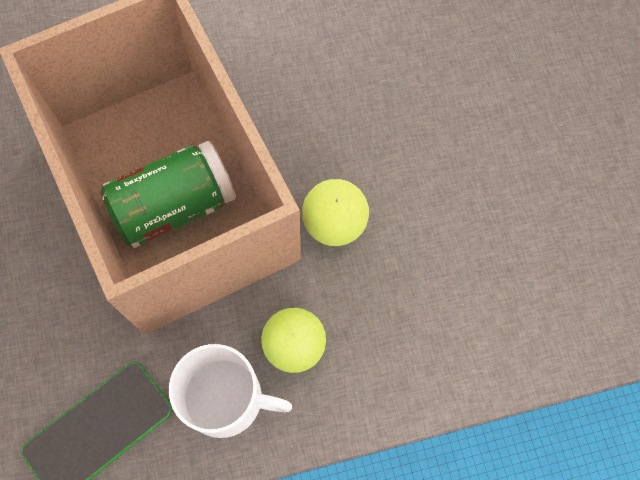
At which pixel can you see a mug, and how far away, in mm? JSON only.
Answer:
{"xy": [218, 392], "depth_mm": 830}

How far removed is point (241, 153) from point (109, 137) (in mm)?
185

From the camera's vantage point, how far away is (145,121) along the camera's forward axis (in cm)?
93.4

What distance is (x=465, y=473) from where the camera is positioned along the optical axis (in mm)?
1437

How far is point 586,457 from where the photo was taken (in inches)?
57.10

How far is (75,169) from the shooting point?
0.84 m

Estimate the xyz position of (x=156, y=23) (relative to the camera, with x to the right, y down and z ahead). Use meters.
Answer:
(-0.184, -0.244, 0.838)

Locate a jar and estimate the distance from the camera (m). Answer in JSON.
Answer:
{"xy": [167, 194], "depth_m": 0.820}

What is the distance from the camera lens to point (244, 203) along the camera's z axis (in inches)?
35.51

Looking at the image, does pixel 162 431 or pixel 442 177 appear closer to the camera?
pixel 162 431

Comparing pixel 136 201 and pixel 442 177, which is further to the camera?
pixel 442 177

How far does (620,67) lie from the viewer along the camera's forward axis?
38.34 inches

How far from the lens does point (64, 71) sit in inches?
32.93

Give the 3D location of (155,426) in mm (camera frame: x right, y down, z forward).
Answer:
(-180, 205, 815)

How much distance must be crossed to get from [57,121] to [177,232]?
0.20m

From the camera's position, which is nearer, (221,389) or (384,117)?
(221,389)

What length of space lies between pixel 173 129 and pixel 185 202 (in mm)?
145

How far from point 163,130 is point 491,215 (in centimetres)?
42.0

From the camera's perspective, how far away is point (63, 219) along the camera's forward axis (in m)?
0.89
